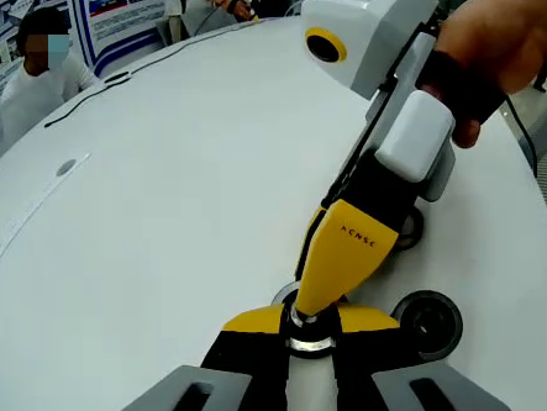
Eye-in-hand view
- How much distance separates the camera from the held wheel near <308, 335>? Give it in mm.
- That's 118 mm.
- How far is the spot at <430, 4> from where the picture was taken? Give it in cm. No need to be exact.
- Roughly 9 cm.
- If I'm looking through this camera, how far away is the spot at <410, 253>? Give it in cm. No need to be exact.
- 16 cm, roughly.
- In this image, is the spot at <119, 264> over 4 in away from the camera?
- yes
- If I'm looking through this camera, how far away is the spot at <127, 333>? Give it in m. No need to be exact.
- 0.14 m or so.
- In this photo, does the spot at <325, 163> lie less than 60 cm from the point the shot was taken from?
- yes
